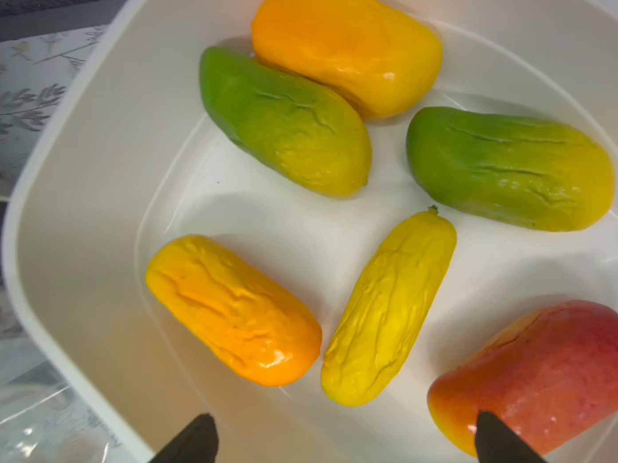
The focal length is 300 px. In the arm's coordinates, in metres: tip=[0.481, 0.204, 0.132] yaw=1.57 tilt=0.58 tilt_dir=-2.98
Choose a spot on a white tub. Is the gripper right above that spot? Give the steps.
White tub: at (63, 268)
Where the gripper would land: (356, 370)
Error right in the picture ≈ -0.165 m
Error up in the picture ≈ 0.052 m
Picture right, in the arm's axes = (cos(yaw), sin(yaw)) = (cos(1.57), sin(1.57)) = (0.001, 1.000)
Picture up, in the arm's axes = (-sin(yaw), cos(yaw)) = (-1.000, 0.001)
Move = error right × picture right + error up × picture up = -0.165 × (0.001, 1.000) + 0.052 × (-1.000, 0.001) = (-0.052, -0.165) m
Goal = tip + move = (0.481, 0.204) + (-0.052, -0.165) = (0.429, 0.039) m
Distance to move = √((-0.052)² + (-0.165)²) = 0.173 m
Lined up (within 0.02 m)? 0.173 ≥ 0.02, so no
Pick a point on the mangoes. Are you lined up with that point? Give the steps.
Mangoes: at (386, 309)
Where the gripper would land: (356, 370)
Error right in the picture ≈ 0.017 m
Error up in the picture ≈ 0.033 m
Picture right, in the arm's axes = (cos(yaw), sin(yaw)) = (cos(1.57), sin(1.57)) = (0.001, 1.000)
Picture up, in the arm's axes = (-sin(yaw), cos(yaw)) = (-1.000, 0.001)
Move = error right × picture right + error up × picture up = 0.017 × (0.001, 1.000) + 0.033 × (-1.000, 0.001) = (-0.033, 0.017) m
Goal = tip + move = (0.481, 0.204) + (-0.033, 0.017) = (0.448, 0.221) m
Distance to move = √((-0.033)² + 0.017²) = 0.037 m
Lined up (within 0.02 m)? 0.037 ≥ 0.02, so no
